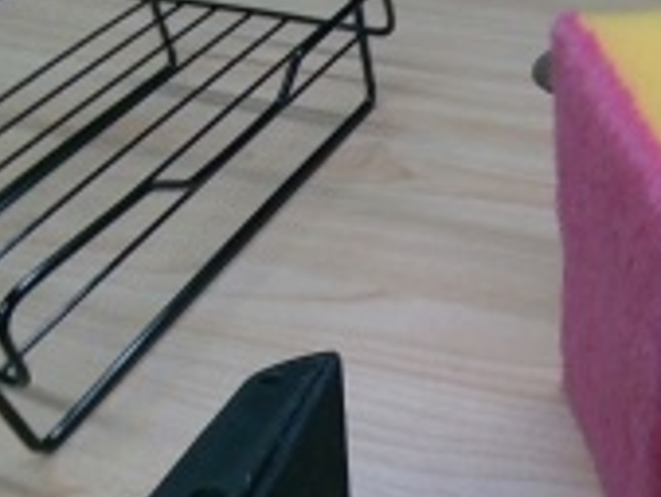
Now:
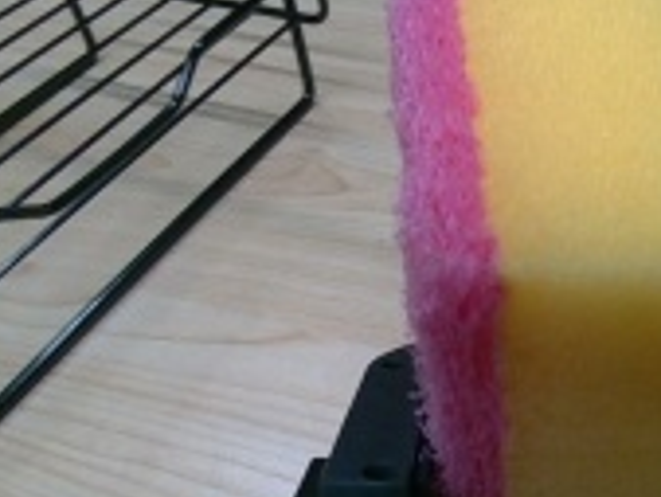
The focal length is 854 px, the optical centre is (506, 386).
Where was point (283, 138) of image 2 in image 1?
[351, 135]
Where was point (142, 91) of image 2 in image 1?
[233, 98]
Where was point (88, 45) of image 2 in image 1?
[170, 56]
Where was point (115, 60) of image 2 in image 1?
[205, 71]
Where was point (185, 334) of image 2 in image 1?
[285, 294]
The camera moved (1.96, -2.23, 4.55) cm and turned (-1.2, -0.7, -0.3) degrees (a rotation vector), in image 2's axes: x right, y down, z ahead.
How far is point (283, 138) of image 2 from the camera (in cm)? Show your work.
Same point in image 1: (351, 135)
Lens distortion: small
Corrected for the turn = (351, 135) rotated by (1.2, 0.7, 0.3) degrees = (362, 115)
Disparity in x = 362 − 283 = 79 px
Pixels from centre = 362 − 506 = -144 px
Depth = (focal length × move right − pixels from centre × move ahead) / disparity = (854 × 1.96 − (-144) × 4.55) / 79 = (1673.84 − (-655.2)) / 79 = 2329.04 / 79 = 29.5 cm
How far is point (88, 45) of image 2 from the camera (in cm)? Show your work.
Same point in image 1: (170, 56)
Lens distortion: small
Corrected for the turn = (170, 56) rotated by (1.2, 0.7, 0.3) degrees = (181, 35)
Disparity in x = 181 − 88 = 93 px
Pixels from centre = 181 − 506 = -325 px
Depth = (focal length × move right − pixels from centre × move ahead) / disparity = (854 × 1.96 − (-325) × 4.55) / 93 = (1673.84 − (-1478.75)) / 93 = 3152.59 / 93 = 33.9 cm
